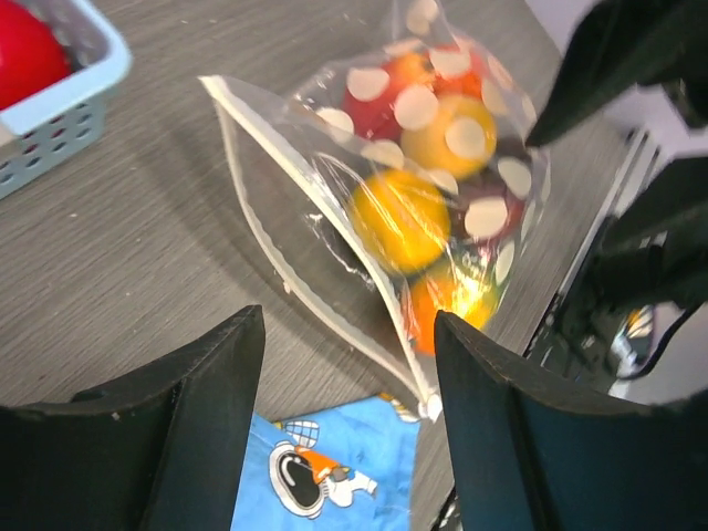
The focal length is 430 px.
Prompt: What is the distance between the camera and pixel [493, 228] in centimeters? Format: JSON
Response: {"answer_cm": 27.5}

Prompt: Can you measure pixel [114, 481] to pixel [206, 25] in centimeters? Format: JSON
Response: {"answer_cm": 33.7}

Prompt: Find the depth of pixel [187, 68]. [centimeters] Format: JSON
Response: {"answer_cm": 29.9}

